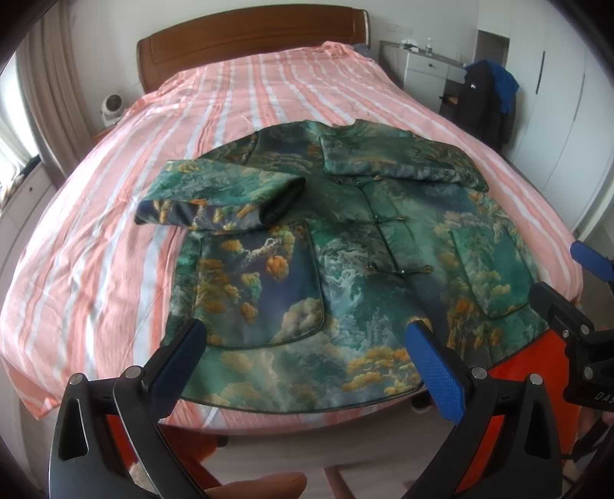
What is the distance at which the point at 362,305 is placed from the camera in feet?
0.745

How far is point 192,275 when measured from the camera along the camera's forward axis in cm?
25.3

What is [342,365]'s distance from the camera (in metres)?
0.200

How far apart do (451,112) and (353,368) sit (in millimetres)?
2074

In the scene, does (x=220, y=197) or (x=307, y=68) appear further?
(x=307, y=68)

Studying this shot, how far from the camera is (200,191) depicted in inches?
12.10

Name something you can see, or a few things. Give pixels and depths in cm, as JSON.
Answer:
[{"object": "pink striped bed", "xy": [246, 96], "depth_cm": 83.2}, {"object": "green printed jacket", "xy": [345, 246], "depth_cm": 28.0}]

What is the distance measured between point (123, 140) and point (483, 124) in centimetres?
210.3

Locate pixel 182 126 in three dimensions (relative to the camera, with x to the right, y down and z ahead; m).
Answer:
(-0.410, -0.439, 0.647)

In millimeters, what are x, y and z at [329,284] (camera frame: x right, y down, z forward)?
(28, 30, 252)

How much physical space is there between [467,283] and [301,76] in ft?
4.332

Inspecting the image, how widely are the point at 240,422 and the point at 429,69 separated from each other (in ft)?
6.978

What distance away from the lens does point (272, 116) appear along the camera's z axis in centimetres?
63.2

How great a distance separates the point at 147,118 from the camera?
30.49 inches

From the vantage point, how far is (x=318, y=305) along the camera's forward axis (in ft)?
0.788

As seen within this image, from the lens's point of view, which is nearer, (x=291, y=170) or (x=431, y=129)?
(x=291, y=170)

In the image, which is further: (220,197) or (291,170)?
(291,170)

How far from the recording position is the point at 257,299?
0.243 m
